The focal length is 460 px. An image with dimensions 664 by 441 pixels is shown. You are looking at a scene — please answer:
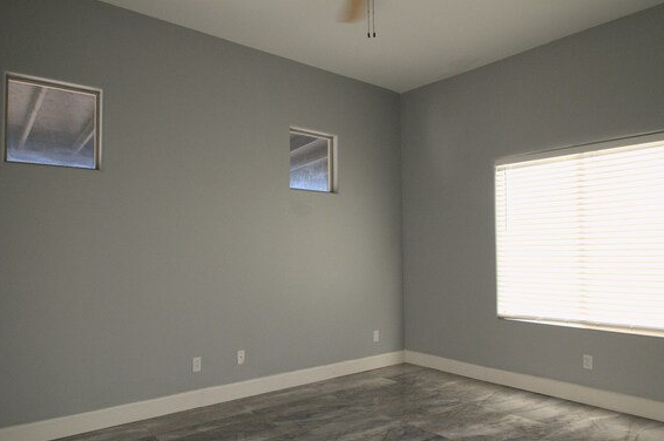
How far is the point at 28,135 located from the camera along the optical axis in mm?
3255

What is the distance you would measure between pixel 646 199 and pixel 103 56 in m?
4.46

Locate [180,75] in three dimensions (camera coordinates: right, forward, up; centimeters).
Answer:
(-132, 396, 125)

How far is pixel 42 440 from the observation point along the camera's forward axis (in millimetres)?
3099

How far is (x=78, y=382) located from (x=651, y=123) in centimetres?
483

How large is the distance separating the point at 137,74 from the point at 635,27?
161 inches

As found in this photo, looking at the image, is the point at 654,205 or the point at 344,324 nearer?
the point at 654,205

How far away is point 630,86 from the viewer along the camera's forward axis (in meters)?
3.81

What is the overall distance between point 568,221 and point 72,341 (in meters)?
4.24

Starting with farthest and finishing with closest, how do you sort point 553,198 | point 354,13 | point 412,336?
point 412,336 → point 553,198 → point 354,13

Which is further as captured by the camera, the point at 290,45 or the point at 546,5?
the point at 290,45

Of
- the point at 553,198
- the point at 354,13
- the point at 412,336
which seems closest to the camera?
the point at 354,13

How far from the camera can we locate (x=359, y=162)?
5.30 meters

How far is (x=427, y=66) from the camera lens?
4.90 metres

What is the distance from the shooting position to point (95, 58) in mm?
3517

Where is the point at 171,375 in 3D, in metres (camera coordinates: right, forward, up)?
(-1.33, 3.73, -1.29)

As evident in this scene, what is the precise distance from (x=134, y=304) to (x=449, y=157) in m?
3.57

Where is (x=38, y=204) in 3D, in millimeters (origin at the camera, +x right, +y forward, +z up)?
(-2089, 3210, 111)

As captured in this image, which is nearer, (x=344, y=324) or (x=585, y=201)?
(x=585, y=201)

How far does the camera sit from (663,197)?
11.9 feet

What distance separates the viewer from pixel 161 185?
3.79 meters

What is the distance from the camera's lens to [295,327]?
14.9ft

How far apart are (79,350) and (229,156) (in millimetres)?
2006
